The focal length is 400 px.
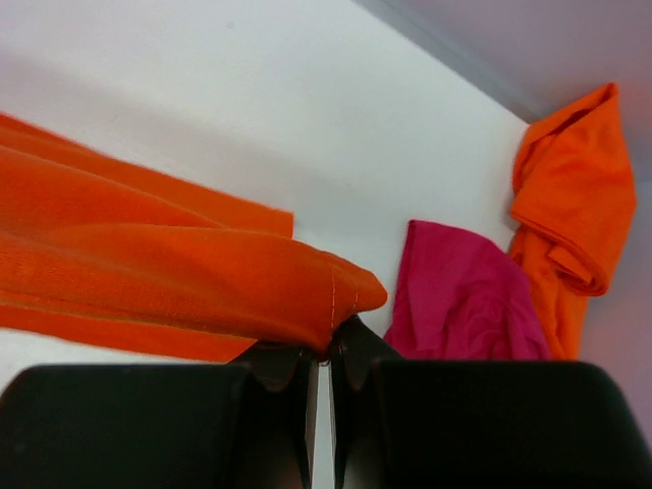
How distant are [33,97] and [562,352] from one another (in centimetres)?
54.8

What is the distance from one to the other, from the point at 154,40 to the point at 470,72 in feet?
1.060

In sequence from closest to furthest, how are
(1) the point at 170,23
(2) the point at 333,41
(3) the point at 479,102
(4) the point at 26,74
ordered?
1. (4) the point at 26,74
2. (1) the point at 170,23
3. (2) the point at 333,41
4. (3) the point at 479,102

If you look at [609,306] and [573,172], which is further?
[609,306]

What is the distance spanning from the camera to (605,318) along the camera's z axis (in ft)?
1.506

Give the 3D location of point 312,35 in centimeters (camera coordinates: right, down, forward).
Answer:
(-1.0, -20.0, 38.4)

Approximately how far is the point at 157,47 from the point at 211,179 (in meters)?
0.123

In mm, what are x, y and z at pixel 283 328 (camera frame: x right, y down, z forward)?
(-10, 21, 101)

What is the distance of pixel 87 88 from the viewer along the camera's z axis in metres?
0.329

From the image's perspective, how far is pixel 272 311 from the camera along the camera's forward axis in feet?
0.368

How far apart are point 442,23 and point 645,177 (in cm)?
31.8

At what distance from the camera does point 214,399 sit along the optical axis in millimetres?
38

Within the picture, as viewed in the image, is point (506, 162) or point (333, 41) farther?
point (506, 162)

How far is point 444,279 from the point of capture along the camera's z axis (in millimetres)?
379

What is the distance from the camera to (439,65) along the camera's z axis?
42.2 centimetres

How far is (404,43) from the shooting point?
0.411m

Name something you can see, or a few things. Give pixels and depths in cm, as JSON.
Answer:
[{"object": "crumpled orange shirt", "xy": [571, 194], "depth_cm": 39.5}]

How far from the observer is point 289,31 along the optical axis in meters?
0.378
